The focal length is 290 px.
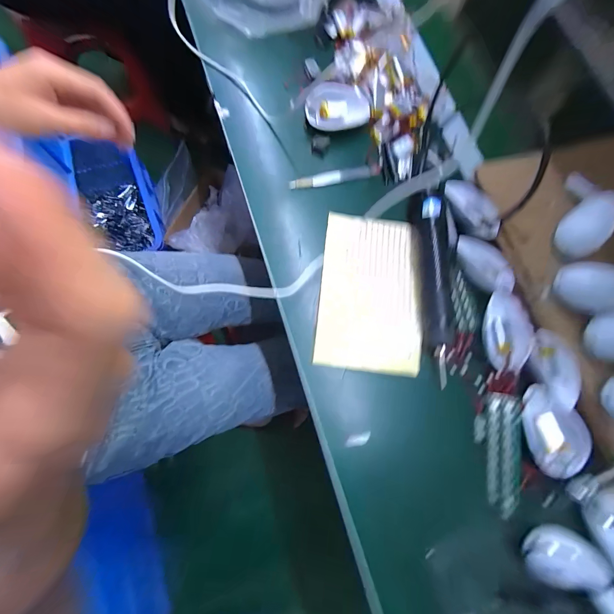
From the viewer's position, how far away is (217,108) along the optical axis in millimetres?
398

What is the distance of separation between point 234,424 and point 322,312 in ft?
0.873

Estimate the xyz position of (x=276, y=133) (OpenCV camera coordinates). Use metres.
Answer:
(-0.042, -0.237, 0.393)

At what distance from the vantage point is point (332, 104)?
0.384 m

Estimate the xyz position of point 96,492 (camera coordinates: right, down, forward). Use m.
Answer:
(-0.756, 0.668, 1.035)

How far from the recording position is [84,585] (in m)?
0.861

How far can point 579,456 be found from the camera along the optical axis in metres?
0.296

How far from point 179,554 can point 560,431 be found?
3.924ft

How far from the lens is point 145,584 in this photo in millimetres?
897

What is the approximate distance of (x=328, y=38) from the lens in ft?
1.399

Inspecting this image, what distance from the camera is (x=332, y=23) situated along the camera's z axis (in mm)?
424

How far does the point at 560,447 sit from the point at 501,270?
0.648ft

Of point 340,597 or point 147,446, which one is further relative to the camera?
point 340,597

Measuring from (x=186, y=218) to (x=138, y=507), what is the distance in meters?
1.049

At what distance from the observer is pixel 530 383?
32.1 centimetres

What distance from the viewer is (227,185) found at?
2.633 ft

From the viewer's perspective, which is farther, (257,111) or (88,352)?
(257,111)

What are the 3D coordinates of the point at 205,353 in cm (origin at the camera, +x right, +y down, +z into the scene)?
(-17.3, 7.9, 48.9)

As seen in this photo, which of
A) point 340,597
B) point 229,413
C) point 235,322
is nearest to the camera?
point 229,413

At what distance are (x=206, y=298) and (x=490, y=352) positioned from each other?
0.407 m

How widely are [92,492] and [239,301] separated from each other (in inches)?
42.77

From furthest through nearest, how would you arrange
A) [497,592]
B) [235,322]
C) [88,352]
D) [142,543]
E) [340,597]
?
[142,543] > [340,597] > [235,322] > [497,592] > [88,352]

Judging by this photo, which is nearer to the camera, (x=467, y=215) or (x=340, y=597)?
(x=467, y=215)
